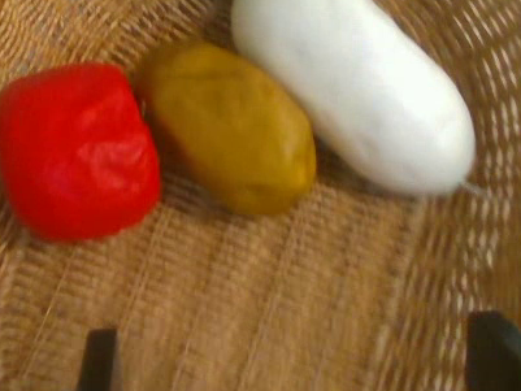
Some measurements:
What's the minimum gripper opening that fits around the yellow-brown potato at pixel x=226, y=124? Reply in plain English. Something like 5.4 cm.
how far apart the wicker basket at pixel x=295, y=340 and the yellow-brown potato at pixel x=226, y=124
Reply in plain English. Close to 10.2 cm.
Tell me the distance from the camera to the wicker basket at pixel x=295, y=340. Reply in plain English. The wicker basket at pixel x=295, y=340 sits about 35.0 cm away.
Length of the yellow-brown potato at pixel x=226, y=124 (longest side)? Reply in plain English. About 9.6 cm.
